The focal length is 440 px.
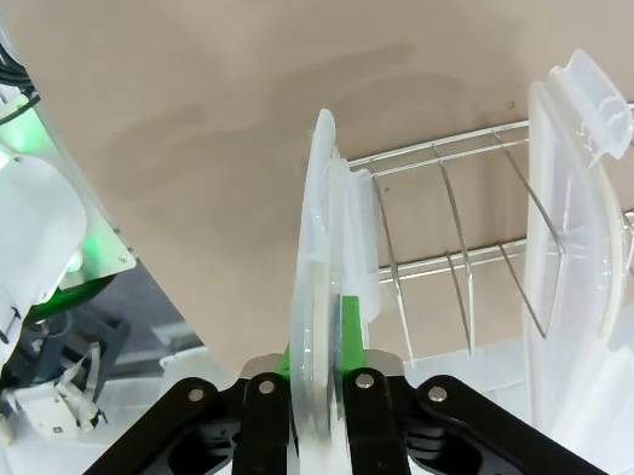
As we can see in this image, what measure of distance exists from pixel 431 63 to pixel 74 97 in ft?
0.687

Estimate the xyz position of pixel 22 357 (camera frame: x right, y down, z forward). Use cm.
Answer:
(-171.0, 68.7, 207.7)

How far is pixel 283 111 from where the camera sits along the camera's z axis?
9.34 inches

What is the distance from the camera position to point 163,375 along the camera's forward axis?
72.58 inches

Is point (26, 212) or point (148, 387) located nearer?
point (26, 212)

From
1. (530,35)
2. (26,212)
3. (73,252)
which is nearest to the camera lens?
(530,35)

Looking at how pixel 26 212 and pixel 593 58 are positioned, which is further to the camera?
pixel 26 212

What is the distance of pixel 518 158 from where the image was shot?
0.248 m

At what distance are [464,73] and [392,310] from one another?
0.189 meters

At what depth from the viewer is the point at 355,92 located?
0.750 feet

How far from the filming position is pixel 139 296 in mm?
1761

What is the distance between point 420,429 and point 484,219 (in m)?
0.210

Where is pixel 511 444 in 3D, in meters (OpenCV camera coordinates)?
(0.041, 0.044, 0.080)

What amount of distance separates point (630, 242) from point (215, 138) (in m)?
0.313

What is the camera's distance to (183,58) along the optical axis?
0.219 meters

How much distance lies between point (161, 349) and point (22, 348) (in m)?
0.973

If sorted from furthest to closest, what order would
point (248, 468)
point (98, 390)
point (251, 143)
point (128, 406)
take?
point (128, 406) > point (98, 390) > point (251, 143) > point (248, 468)

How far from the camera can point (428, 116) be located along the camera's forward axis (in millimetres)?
236

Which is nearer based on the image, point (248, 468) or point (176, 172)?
point (248, 468)

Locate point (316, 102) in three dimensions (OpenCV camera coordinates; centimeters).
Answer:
(-0.1, -7.4, 23.3)

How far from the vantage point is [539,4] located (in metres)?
0.189

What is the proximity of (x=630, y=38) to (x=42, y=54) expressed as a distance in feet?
1.145

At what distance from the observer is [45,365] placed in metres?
1.546
